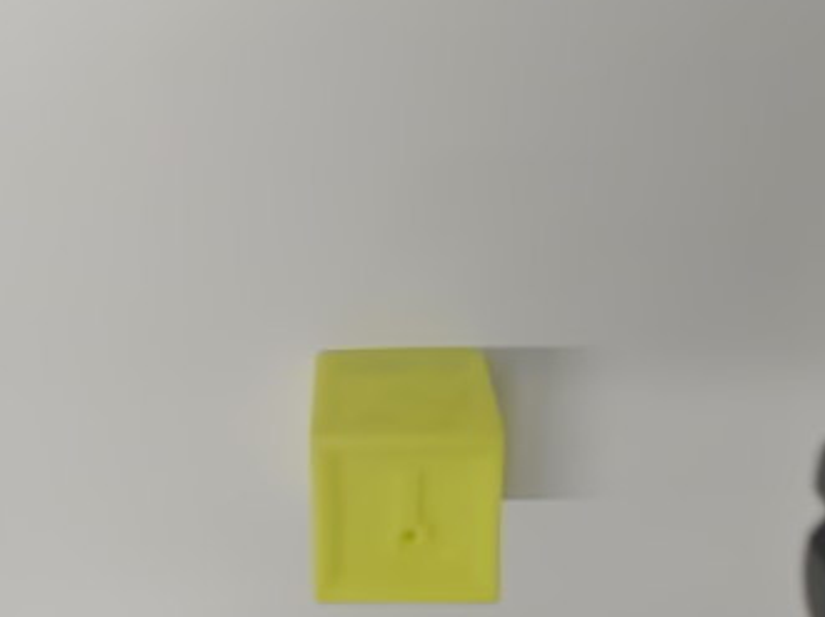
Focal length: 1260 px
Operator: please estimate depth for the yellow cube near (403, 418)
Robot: 36.0 centimetres
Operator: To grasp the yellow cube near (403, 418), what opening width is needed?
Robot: 5.2 centimetres
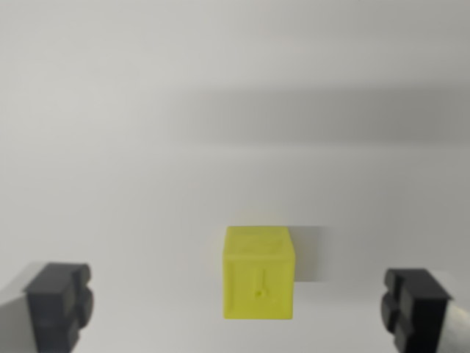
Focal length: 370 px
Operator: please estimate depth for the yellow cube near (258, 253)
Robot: 27.7 centimetres
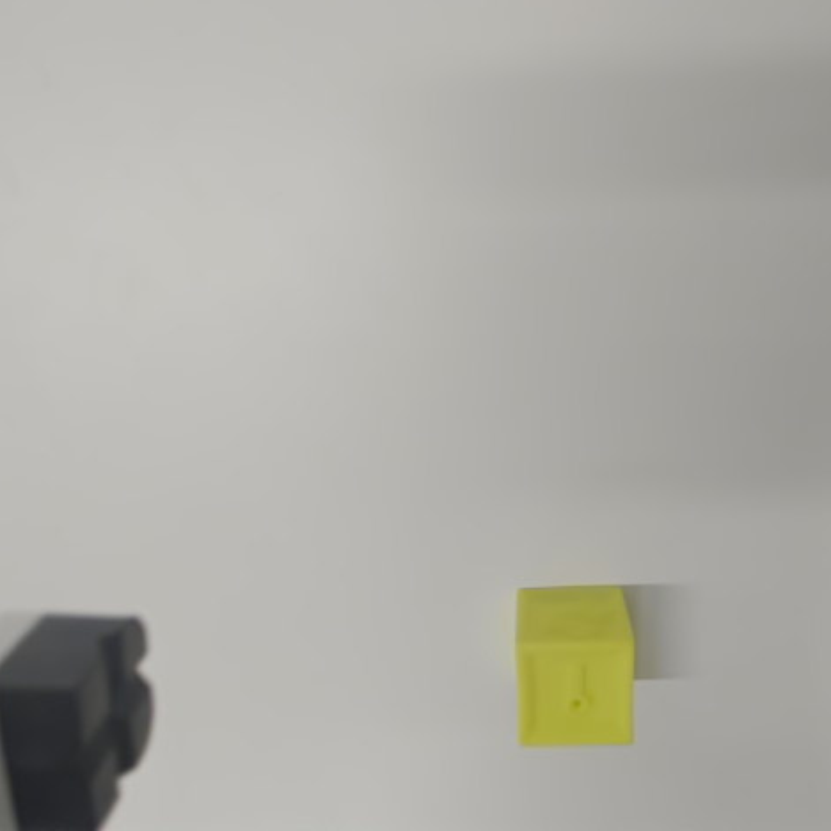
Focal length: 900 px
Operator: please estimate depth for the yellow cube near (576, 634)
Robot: 41.2 centimetres
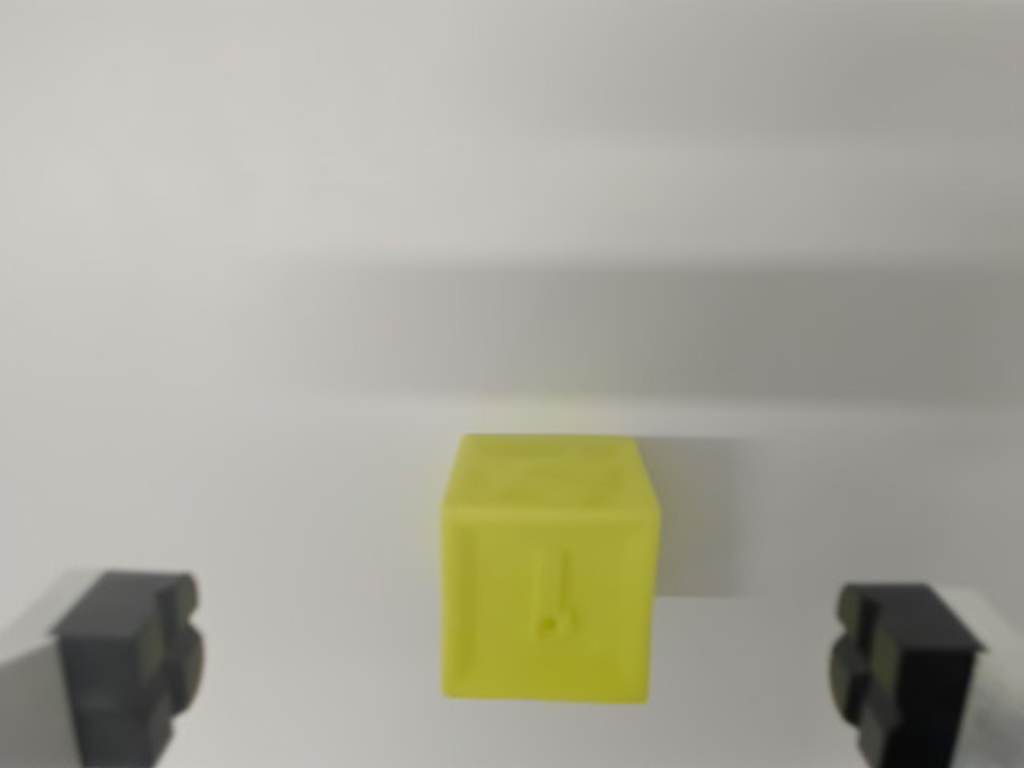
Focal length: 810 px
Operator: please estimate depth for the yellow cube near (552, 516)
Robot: 19.5 centimetres
